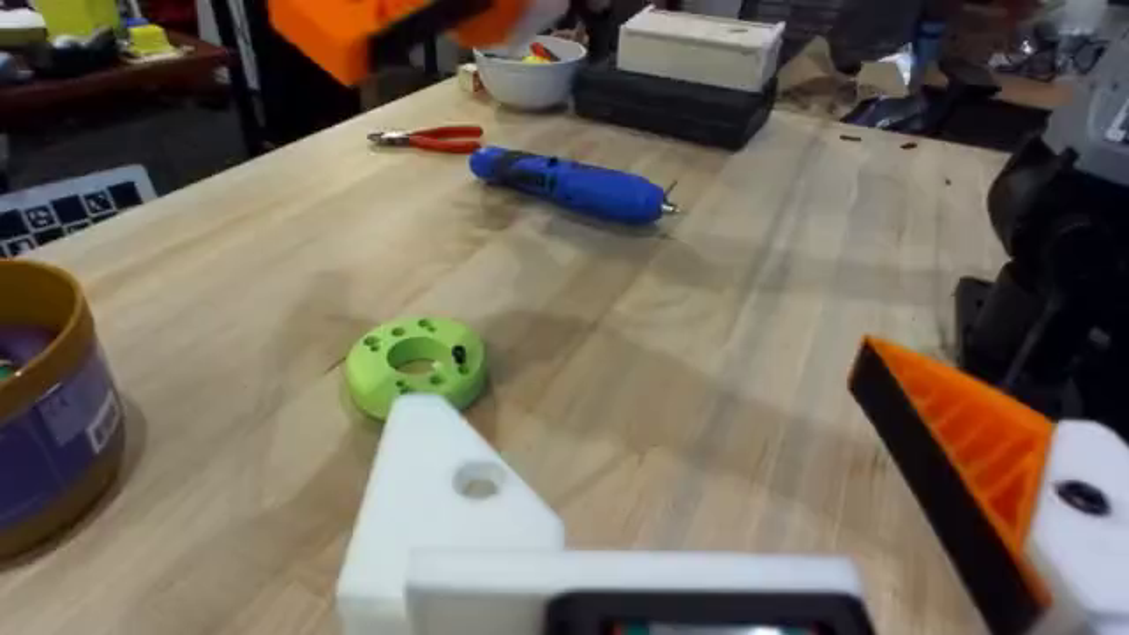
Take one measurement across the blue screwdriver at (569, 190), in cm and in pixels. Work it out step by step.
Actual size ≈ 4.6 cm
Endpoints: (566, 209), (576, 160)
Size in pixels = √((576 - 566)² + (209 - 160)²) = 50 px
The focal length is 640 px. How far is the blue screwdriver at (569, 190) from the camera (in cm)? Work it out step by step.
Distance from the camera = focal length × actual size / size in pixels = 640 × 4.6 / 50 = 58.9 cm
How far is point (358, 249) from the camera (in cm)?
55.4
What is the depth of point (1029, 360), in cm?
41.1
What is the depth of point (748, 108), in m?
0.750
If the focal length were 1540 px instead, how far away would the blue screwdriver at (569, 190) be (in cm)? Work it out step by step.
Distance from the camera = focal length × actual size / size in pixels = 1540 × 4.6 / 50 = 141.7 cm
